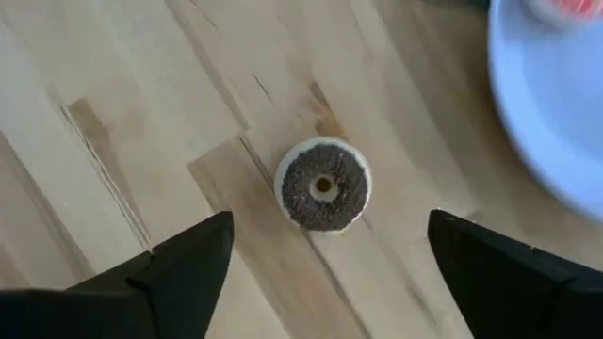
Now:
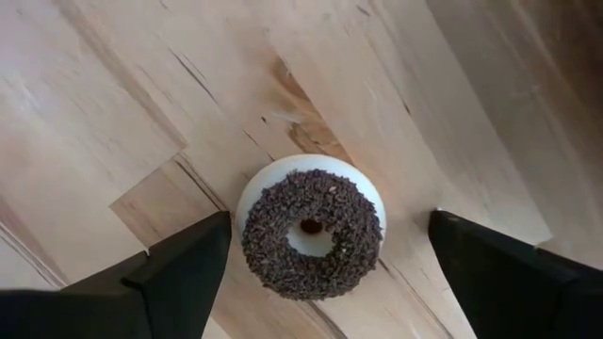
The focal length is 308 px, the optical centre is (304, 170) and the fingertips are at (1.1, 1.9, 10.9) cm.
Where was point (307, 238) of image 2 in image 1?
[320, 192]
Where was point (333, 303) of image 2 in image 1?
[330, 251]
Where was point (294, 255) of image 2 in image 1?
[312, 198]
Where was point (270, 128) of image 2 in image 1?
[303, 121]
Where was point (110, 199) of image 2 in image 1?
[188, 160]
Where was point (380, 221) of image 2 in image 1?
[367, 181]
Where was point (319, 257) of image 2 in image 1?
[328, 201]
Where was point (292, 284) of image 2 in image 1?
[310, 215]
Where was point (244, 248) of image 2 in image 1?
[283, 189]
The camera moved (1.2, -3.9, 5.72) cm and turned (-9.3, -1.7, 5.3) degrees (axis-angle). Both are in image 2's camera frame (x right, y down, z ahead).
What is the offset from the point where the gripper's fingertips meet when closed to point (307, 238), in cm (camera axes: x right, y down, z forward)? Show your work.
Same point in image 1: (320, 192)
Lens distortion: small
With the camera's turn undone = (320, 192) rotated by (9.3, 1.7, -5.3) degrees = (329, 140)
Parallax in y = 140 − 238 = -98 px
Pixels from centre = 140 − 170 = -30 px
Depth = (focal length × move down − pixels from centre × move ahead) ÷ parallax = (308 × (-3.9) − (-30) × 5.72) ÷ (-98) = (-1201.2 − (-171.6)) ÷ (-98) = -1029.6 ÷ (-98) = 10.5 cm
Right of the camera = (x − centre x) × depth ÷ focal length = (307 − 304) × 10.5 ÷ 308 = 0.1 cm
Down from the camera = (y − centre y) × depth ÷ focal length = (238 − 170) × 10.5 ÷ 308 = 2.3 cm
From the fingertips = (right, down, depth) − fingertips = (0.1, 2.3, 10.5) − (1.1, 1.9, 10.9) = (-1.0, 0.4, -0.4) cm
Would the fingertips close on that exact spot? yes
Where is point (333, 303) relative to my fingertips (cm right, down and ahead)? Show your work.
Same point in image 1: (330, 251)
Lens distortion: small
With the camera's turn undone = (330, 251) rotated by (9.3, 1.7, -5.3) degrees = (343, 196)
Parallax in y = 196 − 303 = -107 px
Pixels from centre = 196 − 170 = 26 px
Depth = (focal length × move down − pixels from centre × move ahead) ÷ parallax = (308 × (-3.9) − 26 × 5.72) ÷ (-107) = (-1201.2 − 148.72) ÷ (-107) = -1349.92 ÷ (-107) = 12.6 cm
Right of the camera = (x − centre x) × depth ÷ focal length = (333 − 304) × 12.6 ÷ 308 = 1.2 cm
Down from the camera = (y − centre y) × depth ÷ focal length = (303 − 170) × 12.6 ÷ 308 = 5.4 cm
From the fingertips = (right, down, depth) − fingertips = (1.2, 5.4, 12.6) − (1.1, 1.9, 10.9) = (0.1, 3.5, 1.7) cm
Would the fingertips close on that exact spot? no
